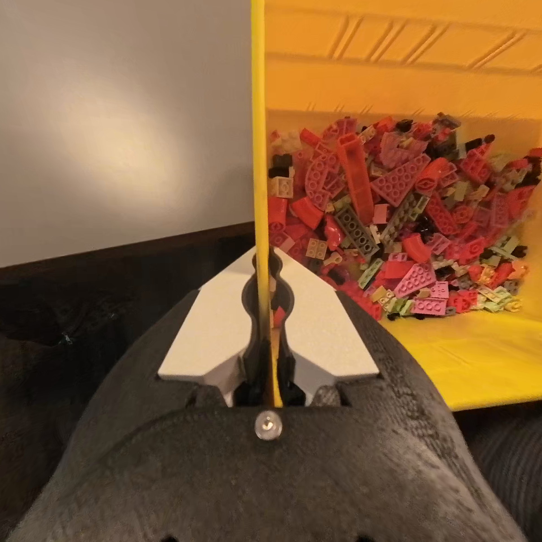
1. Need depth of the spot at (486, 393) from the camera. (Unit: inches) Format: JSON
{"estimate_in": 5.4}
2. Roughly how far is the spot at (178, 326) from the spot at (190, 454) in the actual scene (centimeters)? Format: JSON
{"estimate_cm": 4.1}
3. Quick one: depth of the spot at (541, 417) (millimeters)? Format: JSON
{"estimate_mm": 161}
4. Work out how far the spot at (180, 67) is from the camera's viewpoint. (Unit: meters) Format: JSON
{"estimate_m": 0.210}
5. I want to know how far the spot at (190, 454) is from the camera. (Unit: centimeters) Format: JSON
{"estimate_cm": 4.6}
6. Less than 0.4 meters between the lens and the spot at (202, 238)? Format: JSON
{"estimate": true}
